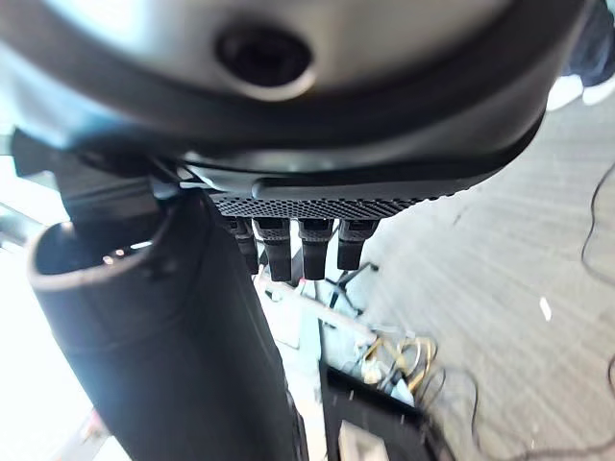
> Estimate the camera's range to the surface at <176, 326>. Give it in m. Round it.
Roughly 0.05 m.
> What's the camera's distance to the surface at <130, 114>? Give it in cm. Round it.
Roughly 4 cm.
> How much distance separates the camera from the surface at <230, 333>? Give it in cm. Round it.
Roughly 6 cm.
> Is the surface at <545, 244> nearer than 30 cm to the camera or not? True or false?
False.
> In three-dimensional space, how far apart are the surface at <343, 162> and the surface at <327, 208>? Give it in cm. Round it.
Roughly 4 cm.
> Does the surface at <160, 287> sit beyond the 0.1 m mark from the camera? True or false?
False.
